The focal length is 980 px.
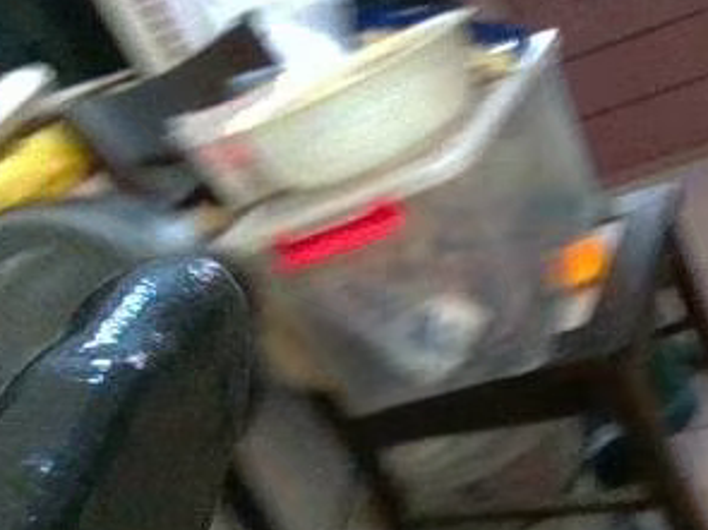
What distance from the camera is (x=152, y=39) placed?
1200mm

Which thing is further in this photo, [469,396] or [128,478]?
[469,396]

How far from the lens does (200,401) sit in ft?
0.288

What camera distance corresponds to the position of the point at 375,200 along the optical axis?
2.912ft

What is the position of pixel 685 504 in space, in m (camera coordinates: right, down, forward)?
(0.336, 0.246, 0.963)

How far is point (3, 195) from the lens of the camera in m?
0.955

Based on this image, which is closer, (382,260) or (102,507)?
(102,507)

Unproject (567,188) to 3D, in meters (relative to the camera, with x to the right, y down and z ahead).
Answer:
(0.242, -0.087, 1.090)

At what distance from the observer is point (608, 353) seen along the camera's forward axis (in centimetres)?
90.0

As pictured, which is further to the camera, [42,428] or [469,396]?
[469,396]

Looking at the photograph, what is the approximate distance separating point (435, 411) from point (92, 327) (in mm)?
916

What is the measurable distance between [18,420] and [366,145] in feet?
2.757

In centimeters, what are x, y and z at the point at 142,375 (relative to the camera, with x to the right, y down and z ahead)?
(-1.6, 0.8, 7.7)

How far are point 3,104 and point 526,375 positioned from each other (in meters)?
0.564

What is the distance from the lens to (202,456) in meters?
0.089

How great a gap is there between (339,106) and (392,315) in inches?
8.02

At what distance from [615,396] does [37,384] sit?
885mm

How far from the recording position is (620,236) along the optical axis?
43.48 inches

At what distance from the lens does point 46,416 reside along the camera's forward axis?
0.074 m

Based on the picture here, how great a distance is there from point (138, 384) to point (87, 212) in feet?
2.131

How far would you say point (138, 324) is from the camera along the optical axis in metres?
0.084
